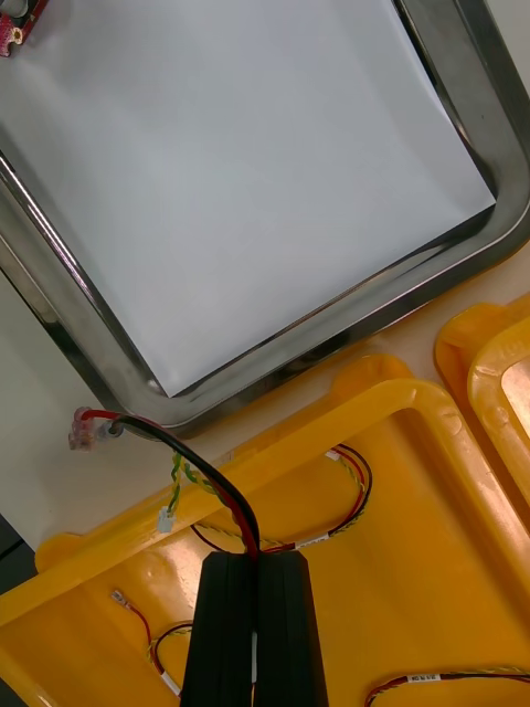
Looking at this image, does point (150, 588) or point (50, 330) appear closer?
point (50, 330)

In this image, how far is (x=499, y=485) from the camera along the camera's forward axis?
207 millimetres

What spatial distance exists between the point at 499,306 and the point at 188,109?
0.662 feet

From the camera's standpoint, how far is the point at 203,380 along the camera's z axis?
0.879ft

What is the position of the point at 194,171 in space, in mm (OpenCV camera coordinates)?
(-33, -99, 236)

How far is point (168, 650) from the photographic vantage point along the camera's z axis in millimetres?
332

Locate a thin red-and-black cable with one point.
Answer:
[212,477]

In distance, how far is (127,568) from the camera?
0.31 meters

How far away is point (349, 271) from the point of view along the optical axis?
245 mm

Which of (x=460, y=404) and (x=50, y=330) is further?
(x=50, y=330)

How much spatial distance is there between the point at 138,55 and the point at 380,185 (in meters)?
0.14

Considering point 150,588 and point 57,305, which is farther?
point 150,588

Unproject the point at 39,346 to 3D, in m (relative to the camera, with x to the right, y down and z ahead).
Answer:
(-0.138, -0.004, 0.276)

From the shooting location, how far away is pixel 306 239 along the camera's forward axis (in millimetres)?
242

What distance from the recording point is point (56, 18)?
8.68 inches

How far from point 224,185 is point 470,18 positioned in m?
0.13

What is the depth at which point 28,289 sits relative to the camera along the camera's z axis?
0.23 meters

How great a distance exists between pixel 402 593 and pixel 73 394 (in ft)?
0.87

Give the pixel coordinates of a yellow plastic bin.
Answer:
(420,531)
